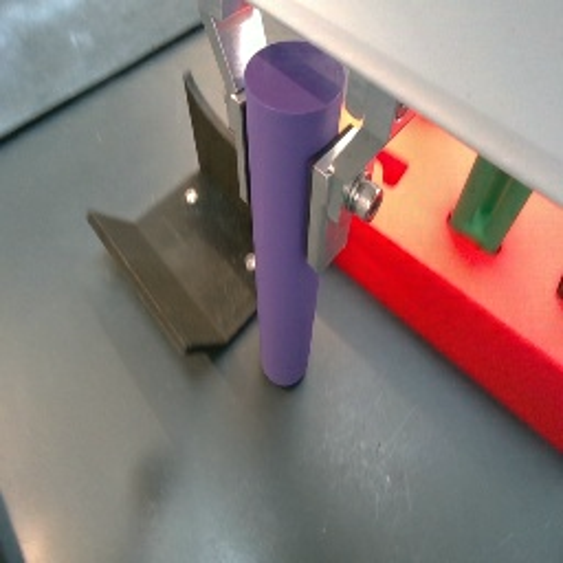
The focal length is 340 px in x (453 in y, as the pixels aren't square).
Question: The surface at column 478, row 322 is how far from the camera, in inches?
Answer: 7.9 in

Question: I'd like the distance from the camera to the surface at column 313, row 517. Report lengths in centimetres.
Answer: 19.4 cm

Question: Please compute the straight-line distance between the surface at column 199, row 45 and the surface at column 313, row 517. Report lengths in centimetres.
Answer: 40.6 cm

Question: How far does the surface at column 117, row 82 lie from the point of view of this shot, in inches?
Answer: 15.2 in

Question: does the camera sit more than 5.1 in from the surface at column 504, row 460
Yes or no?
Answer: yes

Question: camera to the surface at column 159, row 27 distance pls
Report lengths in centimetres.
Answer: 40.9 cm

